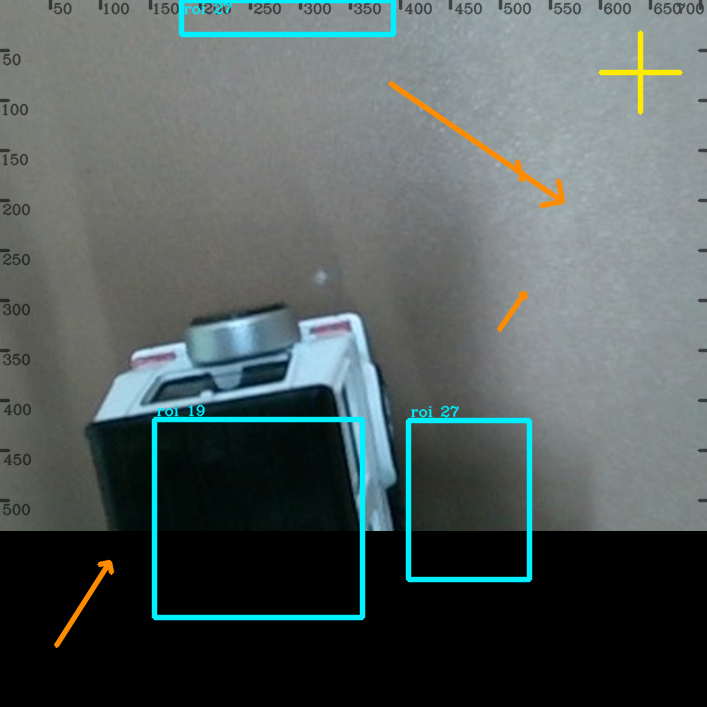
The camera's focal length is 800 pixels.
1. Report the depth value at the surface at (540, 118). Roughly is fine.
0.18 m
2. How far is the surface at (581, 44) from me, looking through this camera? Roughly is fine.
0.17 m
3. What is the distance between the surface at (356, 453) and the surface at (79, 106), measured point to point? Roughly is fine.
0.10 m
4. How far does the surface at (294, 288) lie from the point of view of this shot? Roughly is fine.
0.18 m
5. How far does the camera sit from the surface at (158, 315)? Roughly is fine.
0.18 m
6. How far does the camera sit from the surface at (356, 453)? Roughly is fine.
0.14 m
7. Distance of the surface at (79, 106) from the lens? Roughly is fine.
0.18 m
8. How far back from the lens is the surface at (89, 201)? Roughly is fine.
0.18 m
